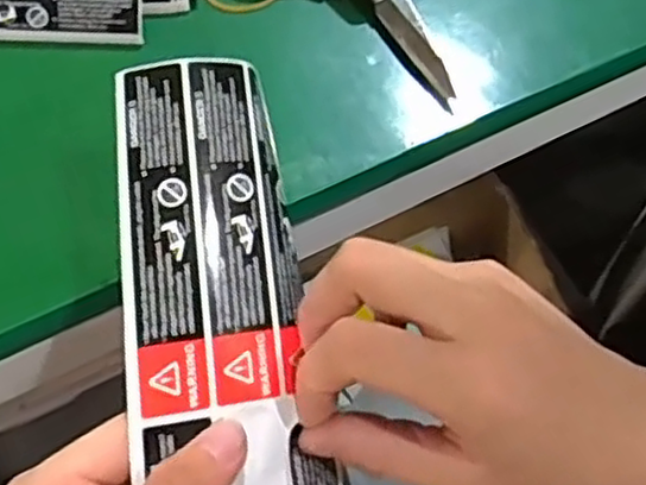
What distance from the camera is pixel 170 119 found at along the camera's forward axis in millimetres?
292

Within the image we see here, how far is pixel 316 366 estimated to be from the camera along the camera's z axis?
264 millimetres

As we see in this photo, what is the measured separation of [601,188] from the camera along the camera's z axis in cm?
105.9

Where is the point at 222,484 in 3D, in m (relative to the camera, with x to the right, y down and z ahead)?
(-0.030, 0.071, 0.264)

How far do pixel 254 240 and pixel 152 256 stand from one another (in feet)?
0.12

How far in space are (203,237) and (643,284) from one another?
2.245 feet

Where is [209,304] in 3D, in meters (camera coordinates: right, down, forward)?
(-0.038, 0.020, 0.286)

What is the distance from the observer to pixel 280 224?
30.6 centimetres

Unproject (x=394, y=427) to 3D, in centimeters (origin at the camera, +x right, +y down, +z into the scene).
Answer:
(2.4, 5.9, 28.2)

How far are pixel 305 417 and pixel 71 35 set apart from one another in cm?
21.8

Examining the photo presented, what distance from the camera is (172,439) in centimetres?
27.8

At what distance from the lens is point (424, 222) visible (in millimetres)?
1068

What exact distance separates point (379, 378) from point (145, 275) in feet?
0.28

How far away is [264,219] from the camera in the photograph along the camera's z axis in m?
0.30

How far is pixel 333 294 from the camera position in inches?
10.66

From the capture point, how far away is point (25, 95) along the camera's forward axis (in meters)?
0.37

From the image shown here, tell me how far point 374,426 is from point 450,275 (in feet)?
0.18

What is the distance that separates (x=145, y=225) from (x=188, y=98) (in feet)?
0.15
